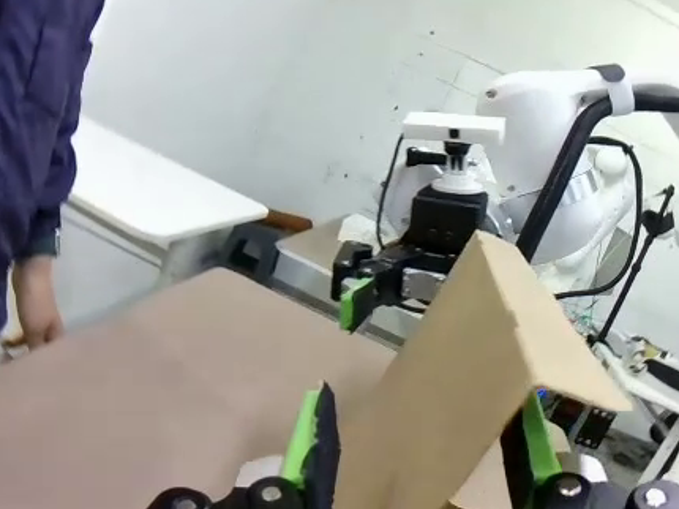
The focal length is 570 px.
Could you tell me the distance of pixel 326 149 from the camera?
3226 millimetres

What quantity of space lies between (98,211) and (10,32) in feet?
1.953

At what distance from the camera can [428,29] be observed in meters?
3.026

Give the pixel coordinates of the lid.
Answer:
[465, 377]

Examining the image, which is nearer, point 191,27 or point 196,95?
point 191,27

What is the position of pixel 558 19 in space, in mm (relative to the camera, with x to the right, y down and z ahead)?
(1226, -1337, 2897)

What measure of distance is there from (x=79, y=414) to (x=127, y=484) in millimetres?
81

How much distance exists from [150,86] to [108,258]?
1073 millimetres

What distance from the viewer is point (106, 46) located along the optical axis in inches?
65.82

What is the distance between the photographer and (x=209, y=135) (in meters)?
2.701

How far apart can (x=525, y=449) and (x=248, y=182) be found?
328.7cm

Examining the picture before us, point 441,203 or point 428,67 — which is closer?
point 441,203

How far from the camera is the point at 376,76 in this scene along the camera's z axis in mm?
3114

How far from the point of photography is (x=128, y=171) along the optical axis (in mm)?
1178

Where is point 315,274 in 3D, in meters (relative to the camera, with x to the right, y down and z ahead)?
(-0.073, 0.059, 1.706)

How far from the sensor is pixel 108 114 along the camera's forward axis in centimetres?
186.3

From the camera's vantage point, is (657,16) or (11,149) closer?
(11,149)

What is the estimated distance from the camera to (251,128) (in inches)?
124.79
